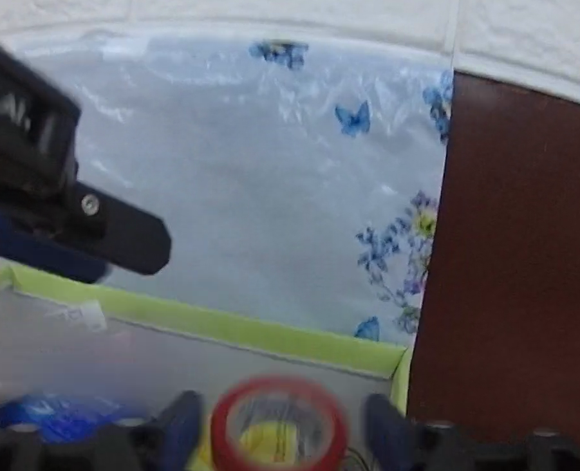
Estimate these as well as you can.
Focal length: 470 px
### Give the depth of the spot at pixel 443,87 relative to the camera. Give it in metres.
0.23 m

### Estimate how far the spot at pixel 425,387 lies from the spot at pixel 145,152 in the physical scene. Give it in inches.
8 in

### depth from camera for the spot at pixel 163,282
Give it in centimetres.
28 cm

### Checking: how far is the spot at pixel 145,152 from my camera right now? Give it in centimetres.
27 cm

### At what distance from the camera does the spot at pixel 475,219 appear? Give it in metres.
0.24 m

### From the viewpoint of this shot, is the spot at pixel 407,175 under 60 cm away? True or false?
true

